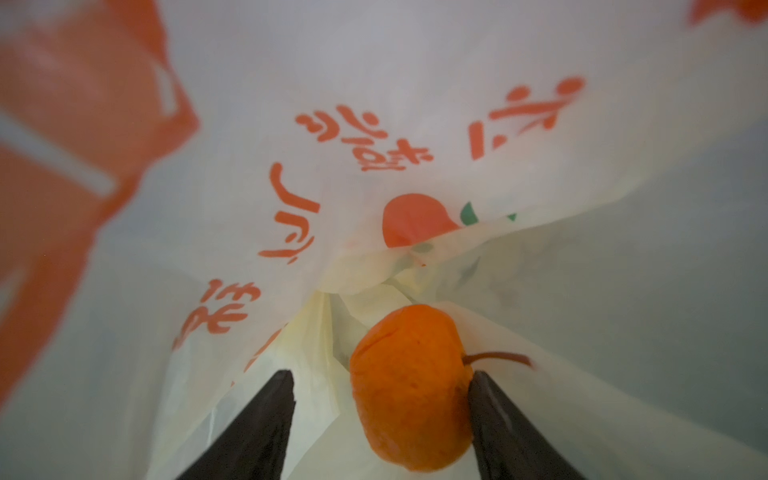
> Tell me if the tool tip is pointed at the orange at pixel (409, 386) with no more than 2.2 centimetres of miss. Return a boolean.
true
